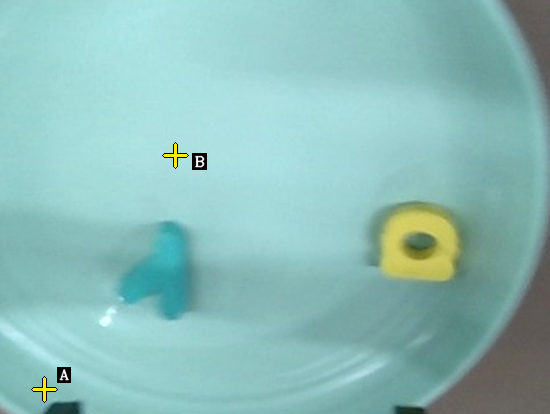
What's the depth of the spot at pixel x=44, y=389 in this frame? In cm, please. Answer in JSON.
{"estimate_cm": 23}

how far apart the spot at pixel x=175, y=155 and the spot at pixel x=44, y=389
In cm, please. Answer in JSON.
{"estimate_cm": 10}

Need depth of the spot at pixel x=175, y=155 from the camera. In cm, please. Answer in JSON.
{"estimate_cm": 20}

